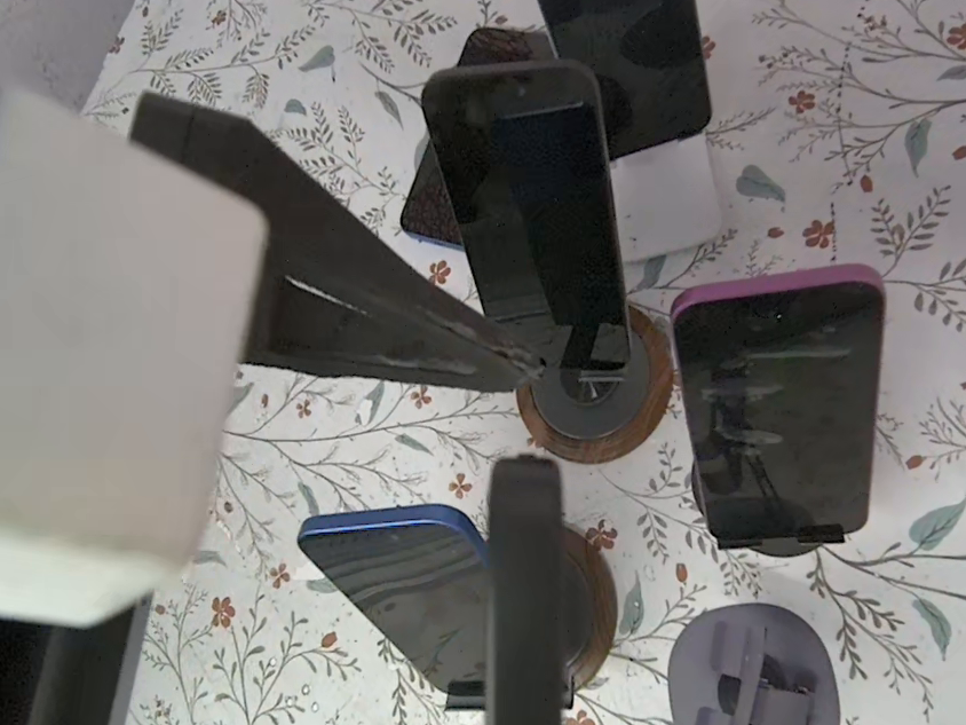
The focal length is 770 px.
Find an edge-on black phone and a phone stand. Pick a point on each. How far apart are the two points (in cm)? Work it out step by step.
Edge-on black phone: at (517, 138), depth ≈ 30.0 cm
Phone stand: at (754, 700), depth ≈ 37.8 cm
Gap across the image ≈ 25.8 cm
Depth gap = 37.8 - 30.0 = 7.8 cm
Straight-line distance = √(gap across the image² + depth gap²) = √(25.8² + 7.8²) = 27.0 cm
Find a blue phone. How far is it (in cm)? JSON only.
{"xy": [403, 561], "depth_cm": 28.9}
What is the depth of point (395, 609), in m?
0.33
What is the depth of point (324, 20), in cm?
59.1
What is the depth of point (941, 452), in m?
0.39
